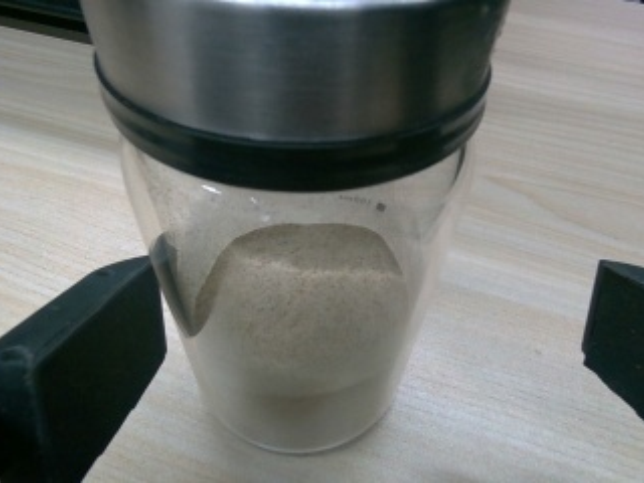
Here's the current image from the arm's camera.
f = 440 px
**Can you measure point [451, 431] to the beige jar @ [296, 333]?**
75 millimeters

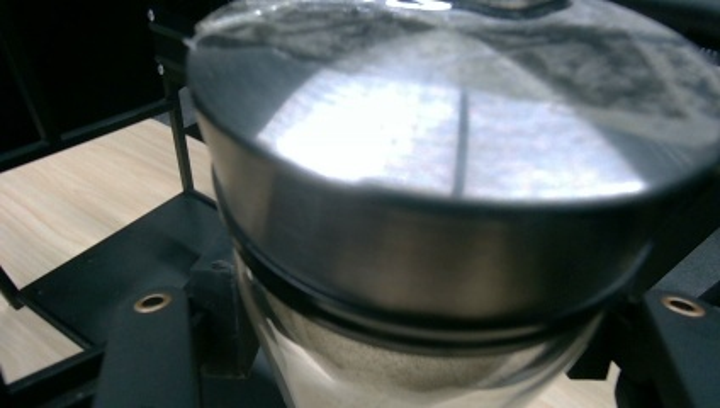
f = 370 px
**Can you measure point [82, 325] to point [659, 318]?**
376 millimeters

